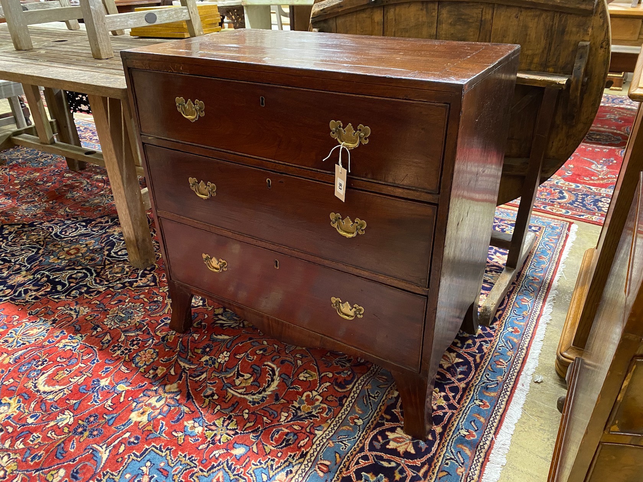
From the viewpoint, the bottom drawer at pixel (299, 292) is farther than the drawer front at pixel (298, 126) by approximately 0.8 feet.
The distance between the lens and point (197, 157) is 5.9 feet.
The z-distance from the camera to the middle drawer at pixel (296, 212) is 5.5 feet.
Of point (166, 340) and point (324, 289), the more distant from the viewpoint is point (166, 340).
The distance from the middle drawer at pixel (296, 212) to the bottom drawer at pixel (299, 292) is 0.8 feet.
